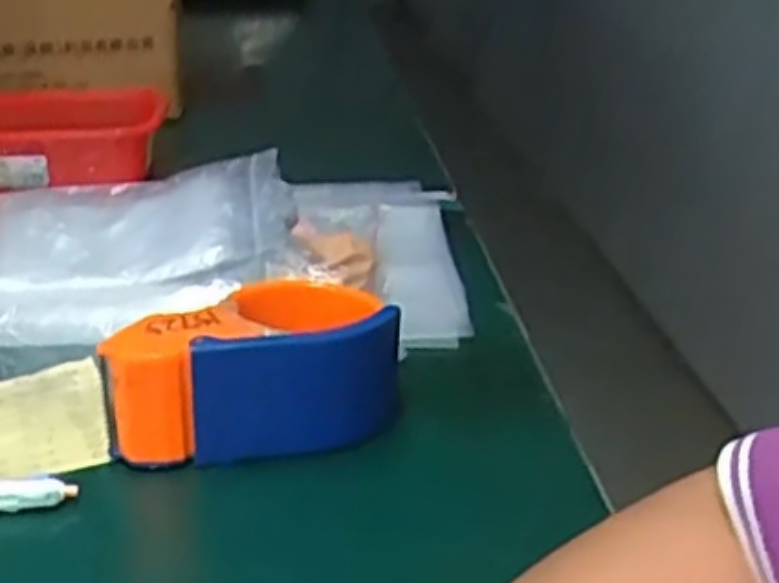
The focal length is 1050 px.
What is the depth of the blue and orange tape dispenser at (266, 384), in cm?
51.0
